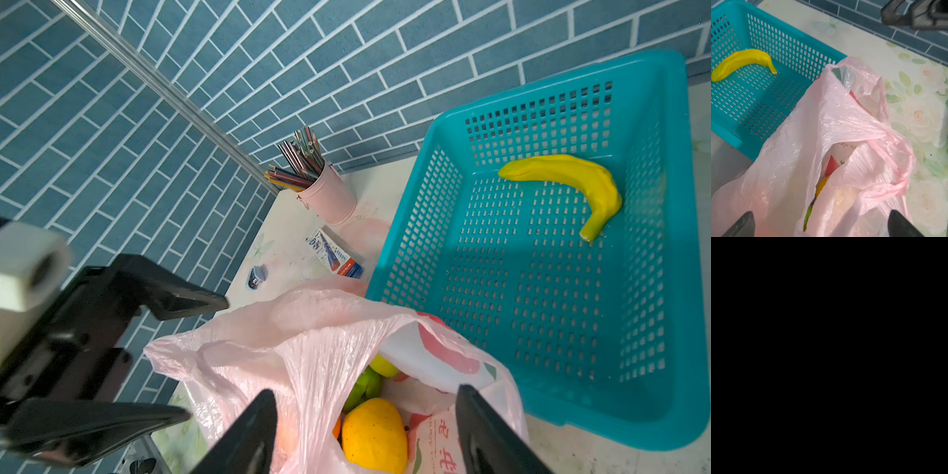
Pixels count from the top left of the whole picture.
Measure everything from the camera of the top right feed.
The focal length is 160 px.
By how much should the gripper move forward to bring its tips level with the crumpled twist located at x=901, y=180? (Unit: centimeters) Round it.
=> 6 cm or so.
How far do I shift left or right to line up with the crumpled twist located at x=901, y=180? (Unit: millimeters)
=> Looks like 83 mm to the right.
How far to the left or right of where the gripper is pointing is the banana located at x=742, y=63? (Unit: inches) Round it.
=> 8 in to the left.
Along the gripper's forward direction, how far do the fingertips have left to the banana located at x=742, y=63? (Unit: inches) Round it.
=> The banana located at x=742, y=63: 15 in.
